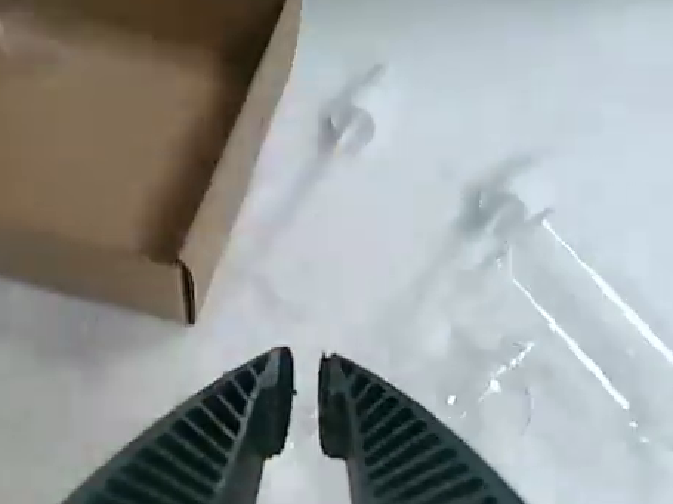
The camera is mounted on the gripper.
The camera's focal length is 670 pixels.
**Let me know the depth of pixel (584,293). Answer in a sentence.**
Pixel (584,293) sits about 11.7 inches away.

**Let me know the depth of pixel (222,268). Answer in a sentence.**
Pixel (222,268) sits about 11.0 inches away.

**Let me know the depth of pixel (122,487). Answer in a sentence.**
Pixel (122,487) sits about 3.6 inches away.

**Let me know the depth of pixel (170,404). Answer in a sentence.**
Pixel (170,404) sits about 9.8 inches away.

